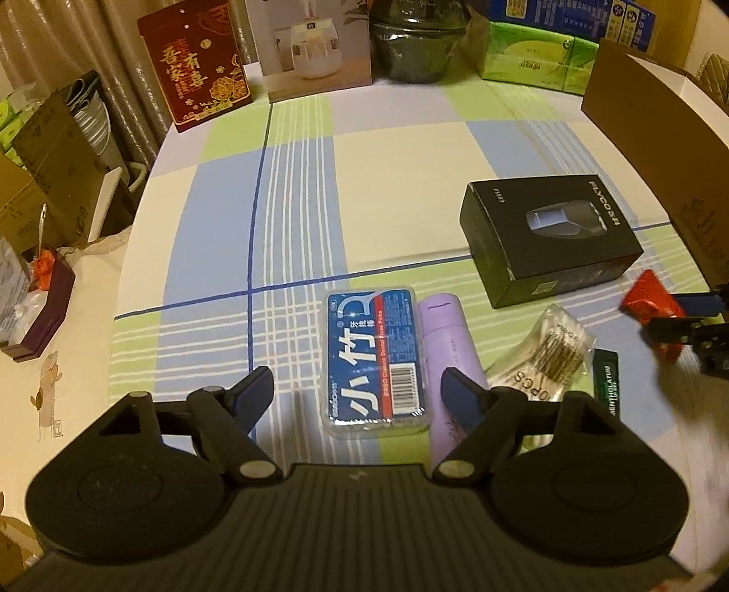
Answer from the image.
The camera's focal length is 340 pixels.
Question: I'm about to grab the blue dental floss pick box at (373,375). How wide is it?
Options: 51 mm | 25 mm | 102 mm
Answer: 51 mm

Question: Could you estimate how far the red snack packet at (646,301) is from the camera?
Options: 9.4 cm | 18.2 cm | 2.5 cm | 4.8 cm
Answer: 18.2 cm

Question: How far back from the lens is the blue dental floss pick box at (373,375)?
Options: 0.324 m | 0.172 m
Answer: 0.172 m

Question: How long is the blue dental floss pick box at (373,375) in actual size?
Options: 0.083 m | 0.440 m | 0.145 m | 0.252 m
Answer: 0.083 m

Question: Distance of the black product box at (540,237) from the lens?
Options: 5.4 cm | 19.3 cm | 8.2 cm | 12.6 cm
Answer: 19.3 cm

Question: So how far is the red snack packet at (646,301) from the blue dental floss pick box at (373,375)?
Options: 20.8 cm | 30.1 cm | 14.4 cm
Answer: 20.8 cm

